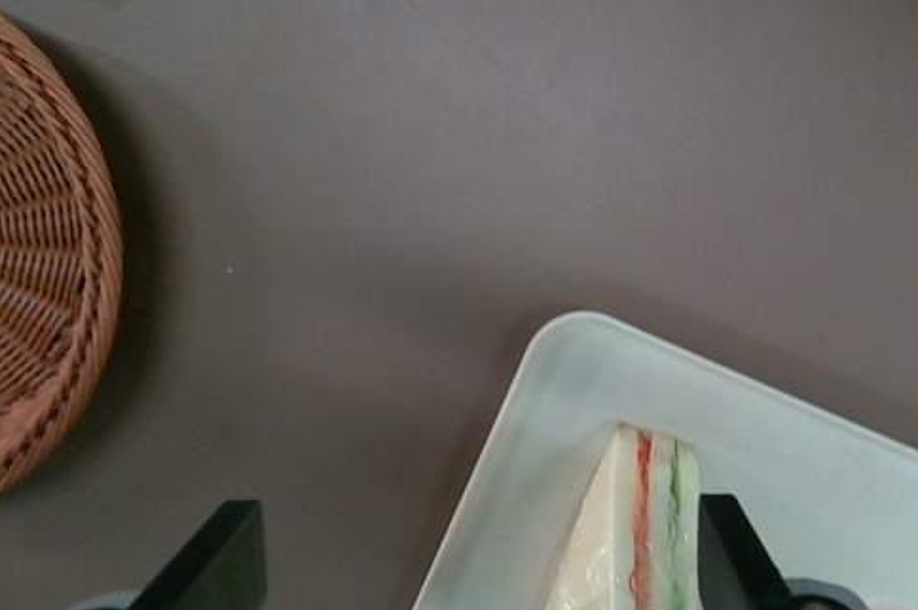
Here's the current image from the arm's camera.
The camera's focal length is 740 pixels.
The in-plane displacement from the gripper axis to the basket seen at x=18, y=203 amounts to 273 millimetres to the left and 30 millimetres up.
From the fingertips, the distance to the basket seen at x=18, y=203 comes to 375 millimetres.
